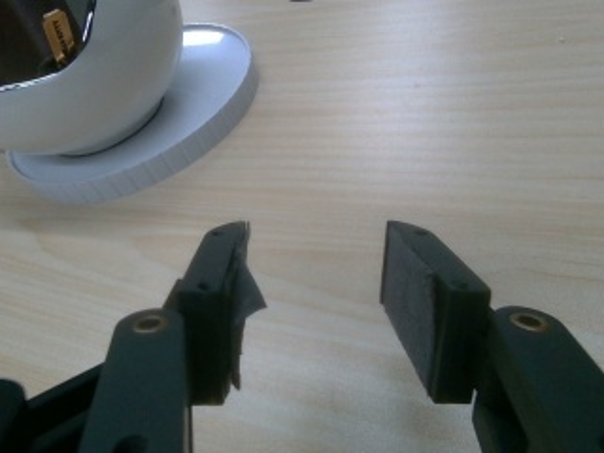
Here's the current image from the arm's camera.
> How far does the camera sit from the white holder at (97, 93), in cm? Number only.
18.0
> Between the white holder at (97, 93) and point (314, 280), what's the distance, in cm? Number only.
12.8
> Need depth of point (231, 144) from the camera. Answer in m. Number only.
0.221
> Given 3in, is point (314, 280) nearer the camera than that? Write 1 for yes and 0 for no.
0
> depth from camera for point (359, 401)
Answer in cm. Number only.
12.6
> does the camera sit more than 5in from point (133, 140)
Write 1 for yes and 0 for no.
1
